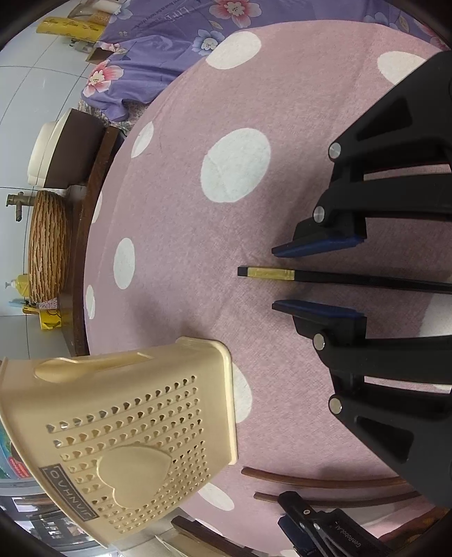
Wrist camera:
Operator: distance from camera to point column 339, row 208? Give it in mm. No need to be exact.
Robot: 63 mm
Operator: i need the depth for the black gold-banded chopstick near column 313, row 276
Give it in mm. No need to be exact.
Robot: 118 mm
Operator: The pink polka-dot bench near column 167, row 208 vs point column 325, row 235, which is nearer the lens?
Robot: Point column 325, row 235
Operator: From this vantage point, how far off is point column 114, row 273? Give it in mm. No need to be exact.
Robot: 288 mm
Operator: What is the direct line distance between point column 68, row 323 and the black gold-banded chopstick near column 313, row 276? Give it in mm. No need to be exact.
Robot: 768 mm
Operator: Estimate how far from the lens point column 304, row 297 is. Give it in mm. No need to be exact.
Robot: 123 mm
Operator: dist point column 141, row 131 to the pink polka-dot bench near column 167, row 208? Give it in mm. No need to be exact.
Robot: 184 mm
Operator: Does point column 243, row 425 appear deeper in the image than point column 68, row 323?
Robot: No
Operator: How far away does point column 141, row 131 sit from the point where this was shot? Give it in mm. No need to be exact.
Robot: 258 mm
